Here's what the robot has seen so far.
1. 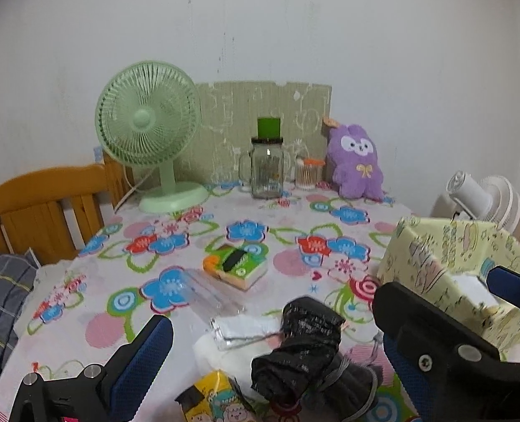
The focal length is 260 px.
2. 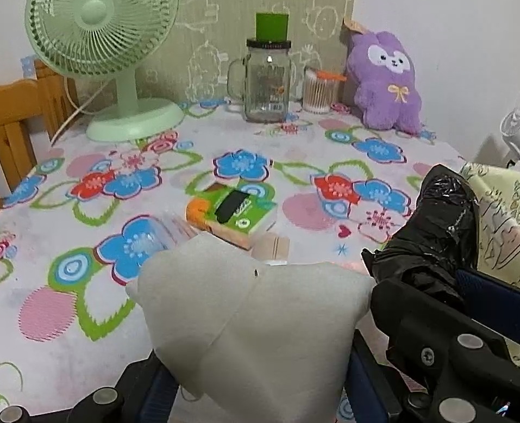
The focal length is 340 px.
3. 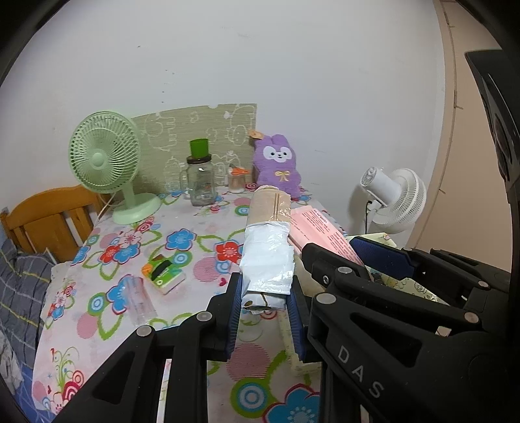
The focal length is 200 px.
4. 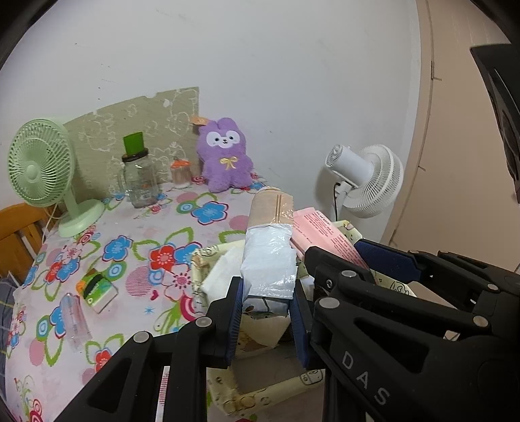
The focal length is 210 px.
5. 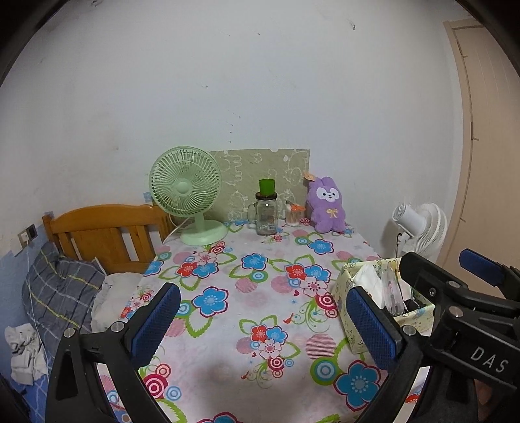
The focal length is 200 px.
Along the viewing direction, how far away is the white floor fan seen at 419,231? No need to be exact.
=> ~69 centimetres.
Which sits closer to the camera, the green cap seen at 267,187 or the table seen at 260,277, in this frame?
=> The table.
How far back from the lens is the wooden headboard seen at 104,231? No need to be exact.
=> ~74 centimetres.
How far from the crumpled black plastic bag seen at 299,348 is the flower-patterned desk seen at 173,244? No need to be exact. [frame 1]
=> ~31 centimetres.
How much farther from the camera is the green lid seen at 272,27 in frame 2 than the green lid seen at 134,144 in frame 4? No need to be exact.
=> 6 centimetres.
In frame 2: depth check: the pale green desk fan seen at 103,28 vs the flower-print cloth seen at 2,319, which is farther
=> The pale green desk fan.
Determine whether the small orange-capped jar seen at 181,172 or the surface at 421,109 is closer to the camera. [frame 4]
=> The small orange-capped jar seen at 181,172.
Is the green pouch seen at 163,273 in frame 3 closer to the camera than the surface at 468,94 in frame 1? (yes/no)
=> Yes.
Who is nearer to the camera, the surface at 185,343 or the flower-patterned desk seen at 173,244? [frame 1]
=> The surface at 185,343.
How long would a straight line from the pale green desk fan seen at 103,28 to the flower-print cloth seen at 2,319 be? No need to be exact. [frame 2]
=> ~35 centimetres.
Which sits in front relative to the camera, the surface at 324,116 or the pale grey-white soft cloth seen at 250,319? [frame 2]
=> The pale grey-white soft cloth seen at 250,319.
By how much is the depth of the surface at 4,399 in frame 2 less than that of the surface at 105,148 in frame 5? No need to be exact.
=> 46 centimetres.
